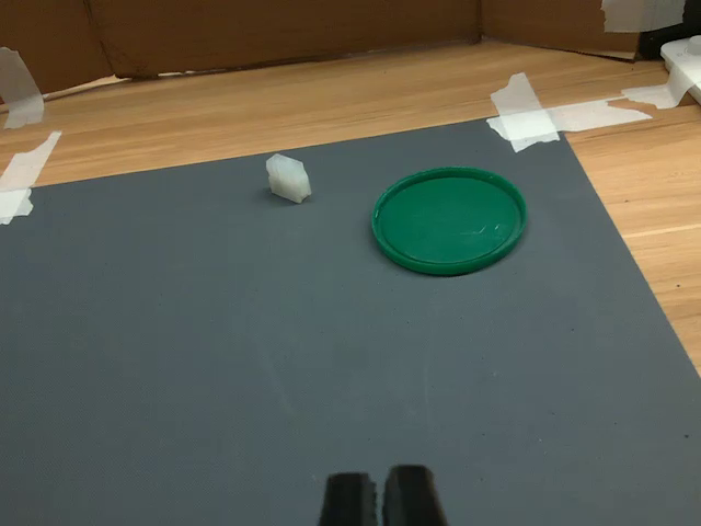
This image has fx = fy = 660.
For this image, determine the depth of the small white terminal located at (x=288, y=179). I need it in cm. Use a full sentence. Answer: The z-distance from the camera to the small white terminal located at (x=288, y=179) is 40.7cm.
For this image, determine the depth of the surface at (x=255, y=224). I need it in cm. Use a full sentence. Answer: The z-distance from the camera to the surface at (x=255, y=224) is 40.7cm.
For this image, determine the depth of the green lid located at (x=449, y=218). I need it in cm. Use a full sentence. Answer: The z-distance from the camera to the green lid located at (x=449, y=218) is 38.1cm.
